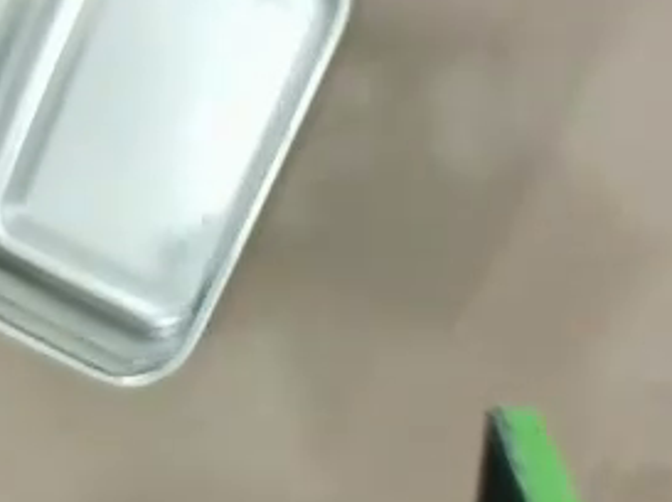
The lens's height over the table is 363 millimeters.
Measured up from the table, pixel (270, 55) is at 0 millimeters.
